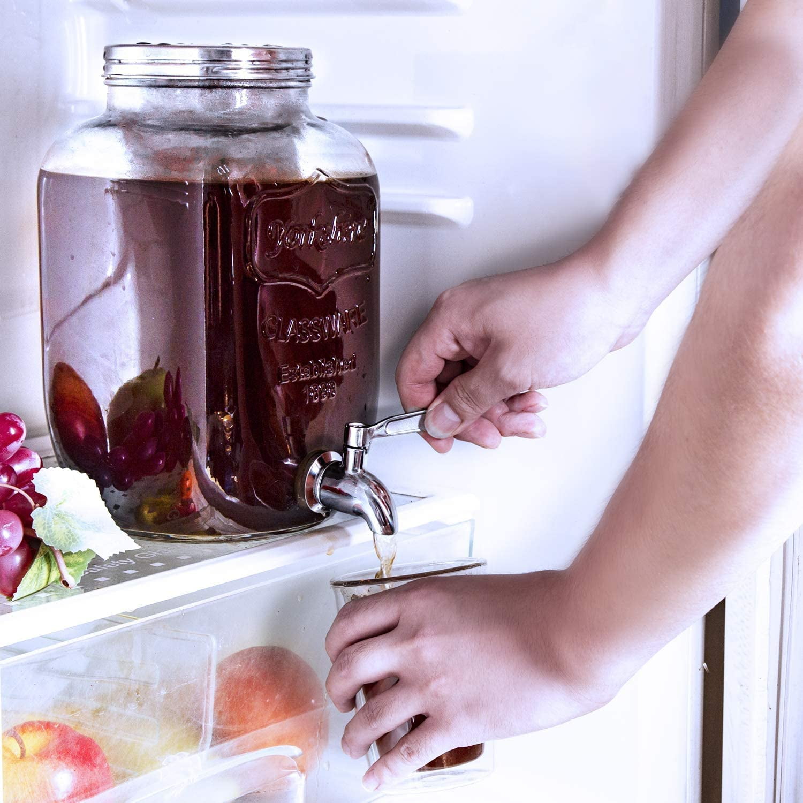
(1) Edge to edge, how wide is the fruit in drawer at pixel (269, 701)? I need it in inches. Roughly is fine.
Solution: 3
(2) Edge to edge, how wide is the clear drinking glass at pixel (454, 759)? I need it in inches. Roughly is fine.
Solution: 4
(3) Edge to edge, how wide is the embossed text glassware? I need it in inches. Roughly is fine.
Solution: 7
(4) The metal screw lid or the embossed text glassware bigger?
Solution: embossed text glassware
